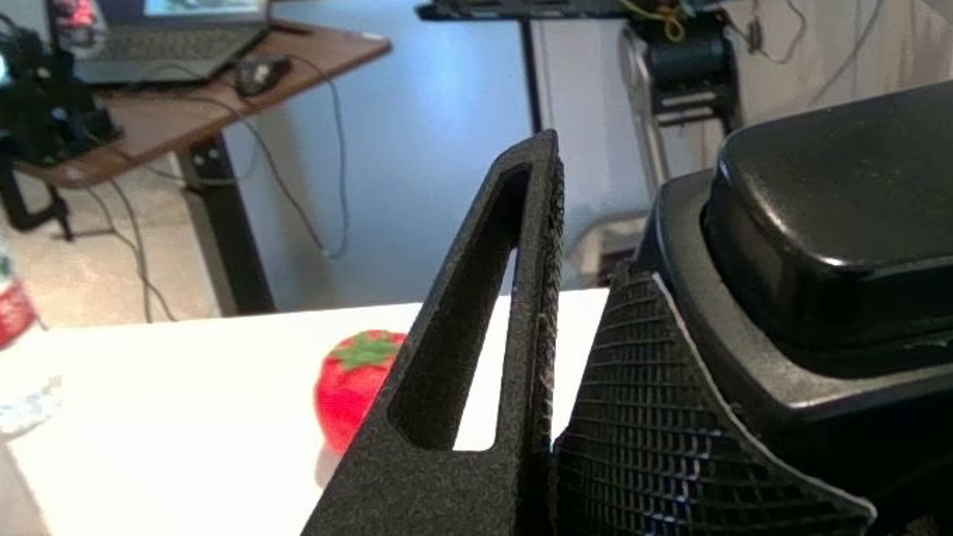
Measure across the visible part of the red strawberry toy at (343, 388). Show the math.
Real span ~ 6.2 cm
Opposite edges: (322, 429), (375, 330)
Span in the image = sqrt((375 - 322)**2 + (429 - 330)**2) = 112 px
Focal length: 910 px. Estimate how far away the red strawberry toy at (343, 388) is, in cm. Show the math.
Distance = focal length * real span / span in the image = 910 * 6.2 / 112 = 50.4 cm
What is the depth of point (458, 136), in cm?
185.2
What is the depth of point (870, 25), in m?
1.61
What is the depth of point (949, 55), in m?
1.37
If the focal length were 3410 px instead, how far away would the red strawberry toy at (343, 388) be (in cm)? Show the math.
Distance = focal length * real span / span in the image = 3410 * 6.2 / 112 = 188.8 cm
